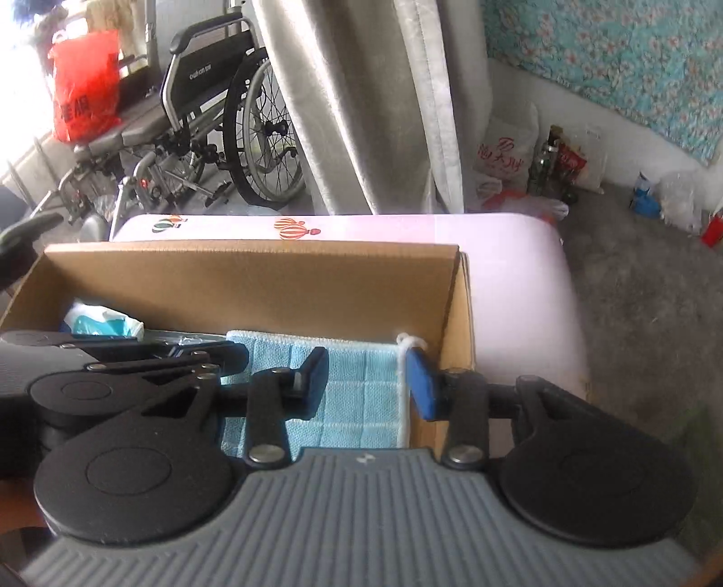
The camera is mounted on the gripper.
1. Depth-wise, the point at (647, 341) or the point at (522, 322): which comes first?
the point at (522, 322)
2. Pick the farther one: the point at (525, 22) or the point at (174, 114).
the point at (525, 22)
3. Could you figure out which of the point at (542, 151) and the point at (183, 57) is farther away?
the point at (542, 151)
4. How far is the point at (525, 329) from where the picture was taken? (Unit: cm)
25.0 cm
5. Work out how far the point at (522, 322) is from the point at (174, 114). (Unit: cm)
75.2 cm
